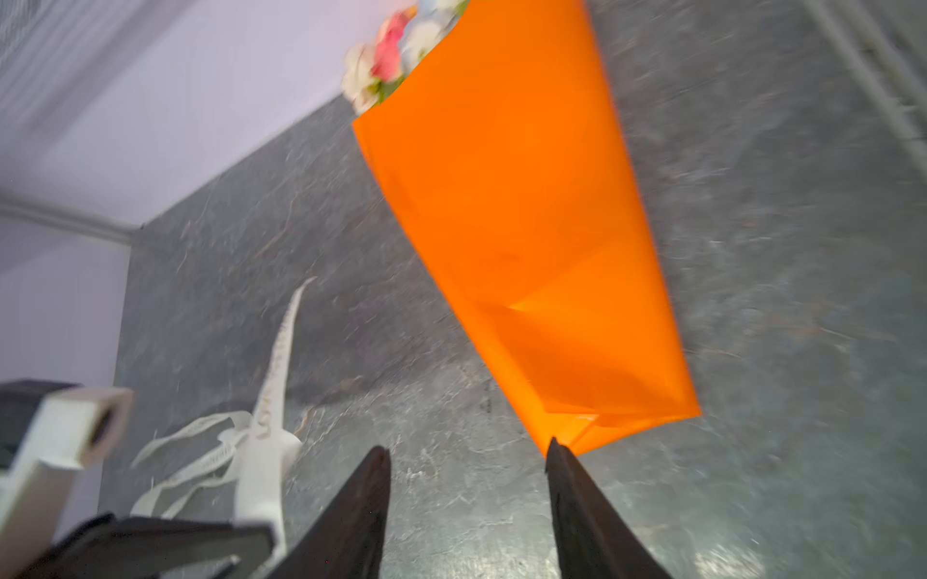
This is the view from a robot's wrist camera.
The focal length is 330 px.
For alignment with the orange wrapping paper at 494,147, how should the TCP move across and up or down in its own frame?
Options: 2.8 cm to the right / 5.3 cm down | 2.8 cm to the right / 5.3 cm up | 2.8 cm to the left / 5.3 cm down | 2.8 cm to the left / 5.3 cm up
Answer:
2.8 cm to the right / 5.3 cm up
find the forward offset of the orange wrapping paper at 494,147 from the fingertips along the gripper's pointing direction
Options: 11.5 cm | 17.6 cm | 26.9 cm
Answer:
26.9 cm
